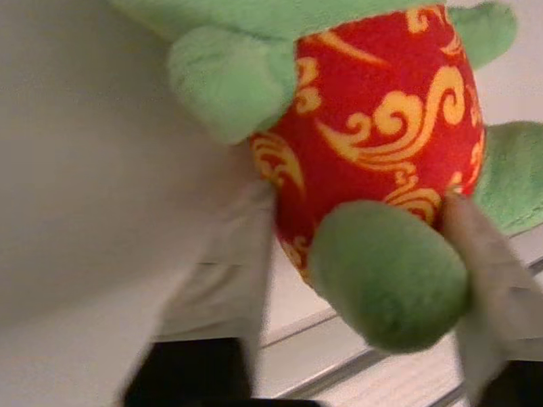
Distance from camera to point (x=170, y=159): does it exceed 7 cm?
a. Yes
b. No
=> a
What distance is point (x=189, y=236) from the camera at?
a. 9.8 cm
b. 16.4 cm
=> b
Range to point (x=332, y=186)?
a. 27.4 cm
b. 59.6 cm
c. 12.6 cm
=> c
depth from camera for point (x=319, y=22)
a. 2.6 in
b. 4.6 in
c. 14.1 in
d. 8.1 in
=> b
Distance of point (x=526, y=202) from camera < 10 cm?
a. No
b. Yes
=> a
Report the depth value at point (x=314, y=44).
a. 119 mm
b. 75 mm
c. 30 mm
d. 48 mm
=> a
